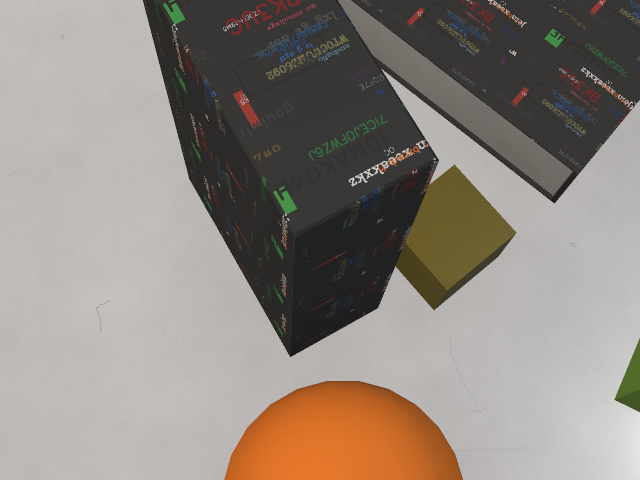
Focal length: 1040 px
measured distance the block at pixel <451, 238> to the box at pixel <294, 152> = 14.7 centimetres.
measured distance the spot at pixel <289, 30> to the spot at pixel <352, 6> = 16.6 centimetres.
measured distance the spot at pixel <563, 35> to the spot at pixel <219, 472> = 21.3 centimetres.
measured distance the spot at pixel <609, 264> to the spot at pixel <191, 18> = 22.8 centimetres.
